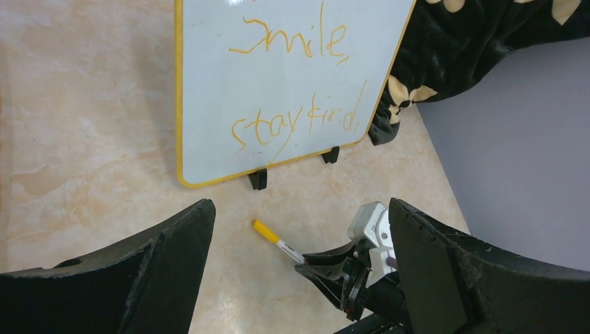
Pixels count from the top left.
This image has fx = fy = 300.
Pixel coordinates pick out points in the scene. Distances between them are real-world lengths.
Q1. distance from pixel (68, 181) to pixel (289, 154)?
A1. 26 cm

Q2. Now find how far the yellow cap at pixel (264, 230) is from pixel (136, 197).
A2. 16 cm

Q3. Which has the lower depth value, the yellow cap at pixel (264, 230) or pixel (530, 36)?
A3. the yellow cap at pixel (264, 230)

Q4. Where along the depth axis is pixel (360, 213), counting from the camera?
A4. 29 cm

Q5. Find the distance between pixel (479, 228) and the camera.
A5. 77 cm

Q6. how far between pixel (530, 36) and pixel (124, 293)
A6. 70 cm

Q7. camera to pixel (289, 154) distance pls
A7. 44 cm

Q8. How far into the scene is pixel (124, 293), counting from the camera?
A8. 7 cm

